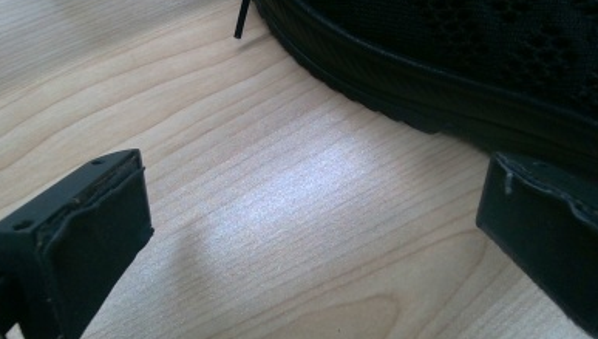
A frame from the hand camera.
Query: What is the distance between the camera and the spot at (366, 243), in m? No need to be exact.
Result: 0.11 m
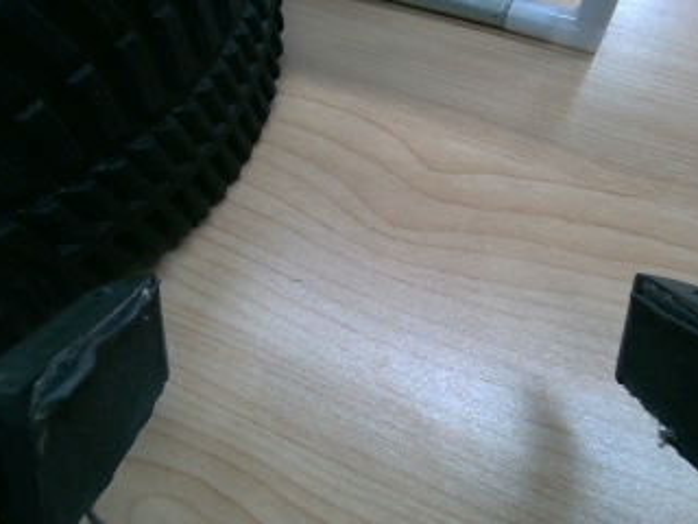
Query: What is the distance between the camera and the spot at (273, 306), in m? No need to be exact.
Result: 0.13 m
